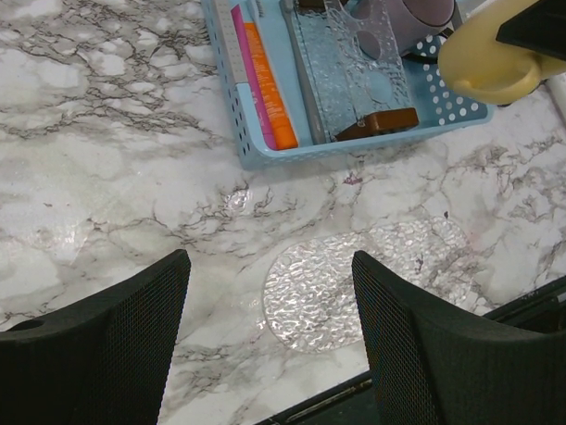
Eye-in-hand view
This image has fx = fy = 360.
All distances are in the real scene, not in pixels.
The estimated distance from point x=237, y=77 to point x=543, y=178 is 525 mm.
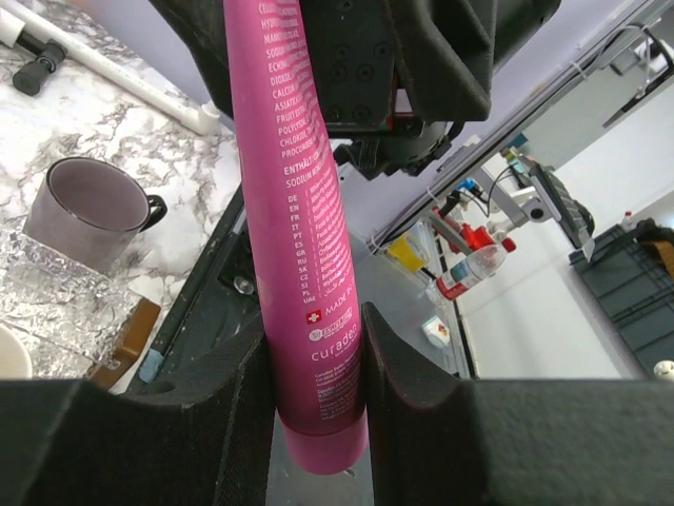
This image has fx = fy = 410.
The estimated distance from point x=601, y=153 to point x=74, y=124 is 3395 mm.
